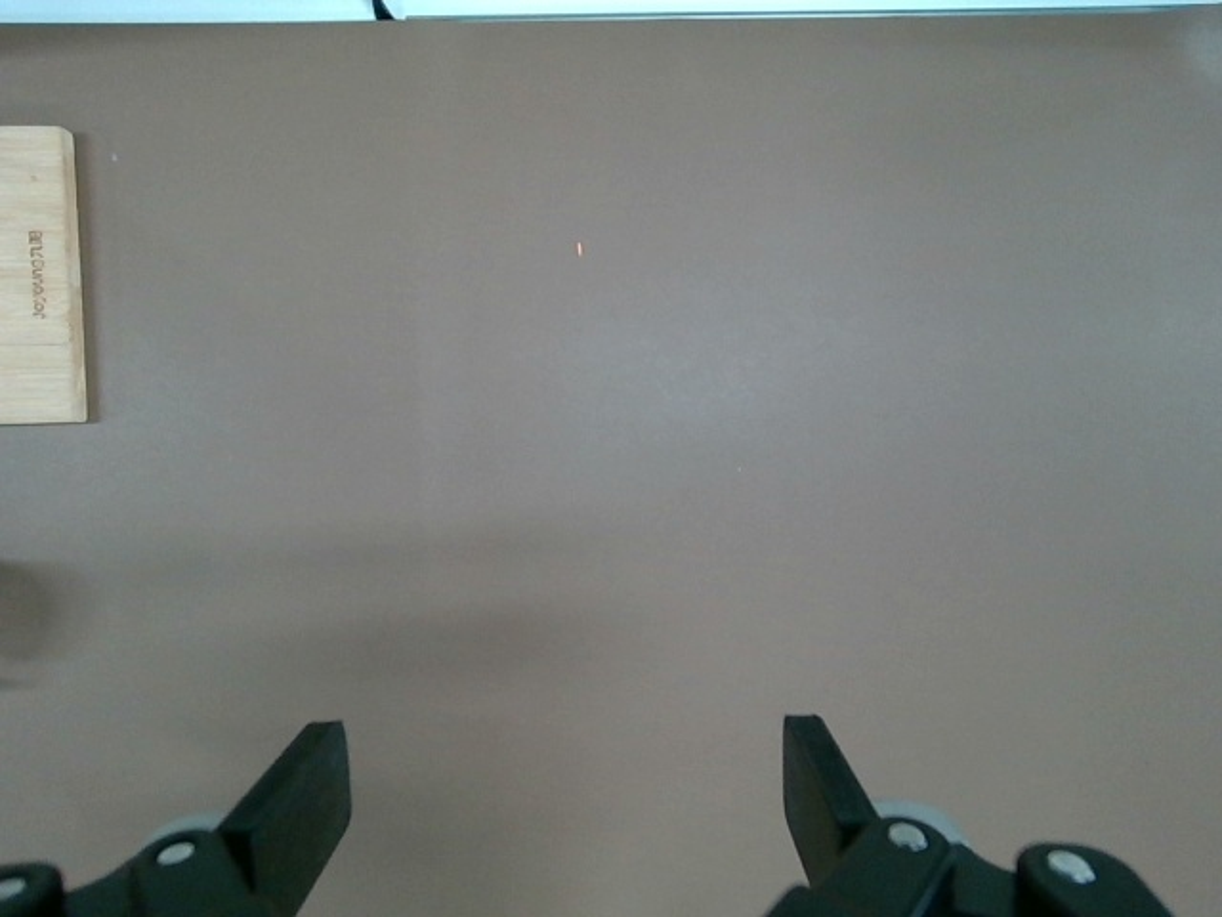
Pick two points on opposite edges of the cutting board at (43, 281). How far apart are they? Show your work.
True size: about 23.8 cm
Endpoints: (43, 127), (43, 423)
Size in the image = 423 - 127 = 296 px
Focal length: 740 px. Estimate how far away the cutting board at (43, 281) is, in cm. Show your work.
Distance = focal length * true size / size in the image = 740 * 23.8 / 296 = 59.5 cm
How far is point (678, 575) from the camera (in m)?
0.636
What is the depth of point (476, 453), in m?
0.627
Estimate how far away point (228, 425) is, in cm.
61.9
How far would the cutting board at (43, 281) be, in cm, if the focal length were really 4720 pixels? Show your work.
Distance = focal length * true size / size in the image = 4720 * 23.8 / 296 = 379.5 cm
